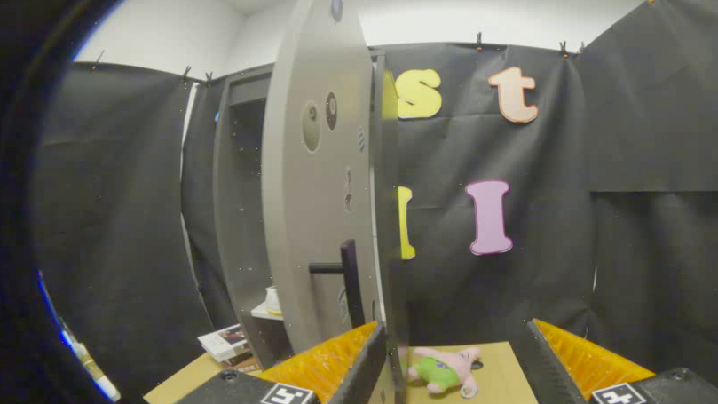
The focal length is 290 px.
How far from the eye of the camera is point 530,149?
2.991 feet

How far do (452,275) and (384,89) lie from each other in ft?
2.56

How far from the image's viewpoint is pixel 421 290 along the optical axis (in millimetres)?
1017

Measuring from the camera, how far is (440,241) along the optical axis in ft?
3.28

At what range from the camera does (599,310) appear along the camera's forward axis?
73.8 centimetres

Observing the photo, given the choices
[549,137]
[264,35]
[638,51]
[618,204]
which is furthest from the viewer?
[264,35]

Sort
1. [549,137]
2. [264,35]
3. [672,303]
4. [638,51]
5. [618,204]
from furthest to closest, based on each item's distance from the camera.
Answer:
1. [264,35]
2. [549,137]
3. [618,204]
4. [638,51]
5. [672,303]

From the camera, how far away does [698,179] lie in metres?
0.32

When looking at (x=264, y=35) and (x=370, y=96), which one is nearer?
(x=370, y=96)

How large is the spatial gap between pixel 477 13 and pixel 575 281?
1.43 metres

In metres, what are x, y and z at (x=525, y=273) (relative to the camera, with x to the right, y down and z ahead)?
(0.605, 0.304, 0.916)

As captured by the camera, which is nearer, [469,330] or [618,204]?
[618,204]

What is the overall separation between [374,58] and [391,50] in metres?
0.71

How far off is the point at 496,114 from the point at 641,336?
3.445ft

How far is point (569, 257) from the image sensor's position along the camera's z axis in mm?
858

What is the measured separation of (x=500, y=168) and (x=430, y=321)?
72.4cm

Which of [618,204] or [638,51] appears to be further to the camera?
[618,204]

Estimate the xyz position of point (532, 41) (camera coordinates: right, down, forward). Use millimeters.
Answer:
(665, -834, 912)

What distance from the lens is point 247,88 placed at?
607 millimetres

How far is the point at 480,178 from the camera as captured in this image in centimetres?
96.5

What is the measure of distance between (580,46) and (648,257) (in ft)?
3.54

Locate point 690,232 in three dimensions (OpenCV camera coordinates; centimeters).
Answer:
(78.7, 6.8, 35.3)

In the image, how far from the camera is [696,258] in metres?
0.32
